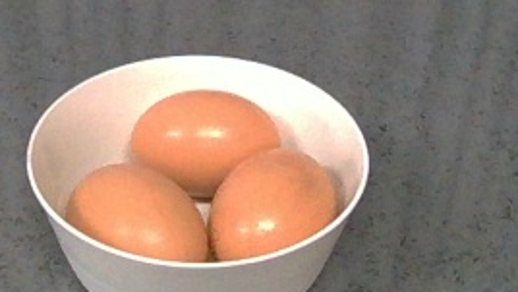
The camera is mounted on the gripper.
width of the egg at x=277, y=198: 4.6 cm.
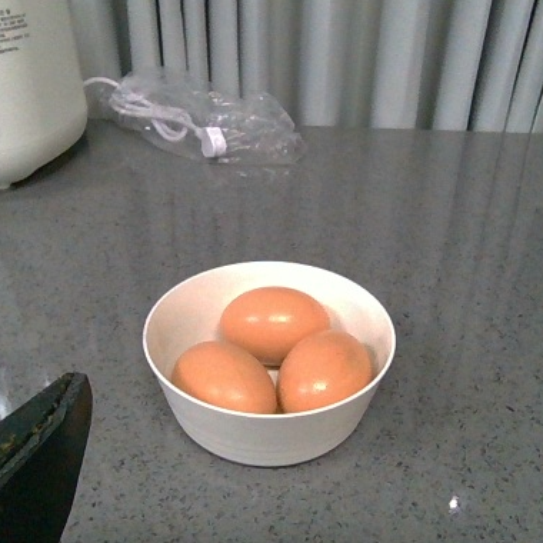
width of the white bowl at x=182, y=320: 11.0 cm.
